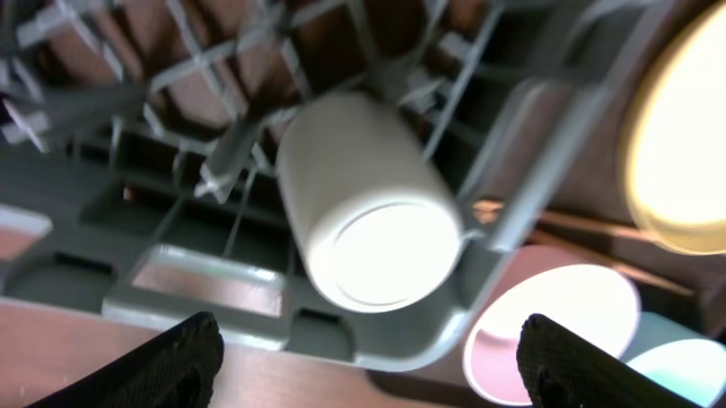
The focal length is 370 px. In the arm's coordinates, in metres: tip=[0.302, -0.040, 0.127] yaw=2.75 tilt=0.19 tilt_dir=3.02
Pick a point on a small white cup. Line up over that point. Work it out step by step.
Small white cup: pixel (371, 210)
Spot straight below the gripper: (344, 263)
Offset right in the image ≈ 0.009 m
Offset up in the image ≈ 0.020 m
Image right, in the arm's axes = (cos(yaw), sin(yaw)) = (cos(2.75), sin(2.75)) = (-0.924, 0.382)
Image up, in the arm's axes = (-sin(yaw), cos(yaw)) = (-0.382, -0.924)
Move = offset right · image right + offset up · image up = 0.009 · (-0.924, 0.382) + 0.020 · (-0.382, -0.924) = (-0.016, -0.015) m
New position = tip + move = (0.302, -0.040) + (-0.016, -0.015) = (0.286, -0.055) m
Length of the move = √((-0.016)² + (-0.015)²) = 0.022 m
Already lined up (within 0.02 m)? 0.022 ≥ 0.02, so no
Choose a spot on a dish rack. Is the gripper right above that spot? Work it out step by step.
Dish rack: pixel (142, 210)
Spot straight below the gripper: (344, 263)
Offset right in the image ≈ -0.098 m
Offset up in the image ≈ -0.012 m, after correcting for the viewing angle (in raw pixels, the point is above the landing spot)
Image right, in the arm's axes = (cos(yaw), sin(yaw)) = (cos(2.75), sin(2.75)) = (-0.924, 0.382)
Image up, in the arm's axes = (-sin(yaw), cos(yaw)) = (-0.382, -0.924)
Move = offset right · image right + offset up · image up = -0.098 · (-0.924, 0.382) + (-0.012) · (-0.382, -0.924) = (0.095, -0.026) m
New position = tip + move = (0.302, -0.040) + (0.095, -0.026) = (0.397, -0.066) m
Length of the move = √(0.095² + (-0.026)²) = 0.098 m
Lined up (within 0.02 m)? 0.098 ≥ 0.02, so no
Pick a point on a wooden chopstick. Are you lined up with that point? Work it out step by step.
Wooden chopstick: pixel (568, 221)
Spot straight below the gripper: (344, 263)
Offset right in the image ≈ 0.173 m
Offset up in the image ≈ -0.043 m, after correcting for the viewing angle (in raw pixels, the point is above the landing spot)
Image right, in the arm's axes = (cos(yaw), sin(yaw)) = (cos(2.75), sin(2.75)) = (-0.924, 0.382)
Image up, in the arm's axes = (-sin(yaw), cos(yaw)) = (-0.382, -0.924)
Move = offset right · image right + offset up · image up = 0.173 · (-0.924, 0.382) + (-0.043) · (-0.382, -0.924) = (-0.143, 0.106) m
New position = tip + move = (0.302, -0.040) + (-0.143, 0.106) = (0.159, 0.066) m
Length of the move = √((-0.143)² + 0.106²) = 0.178 m
Lined up (within 0.02 m)? 0.178 ≥ 0.02, so no
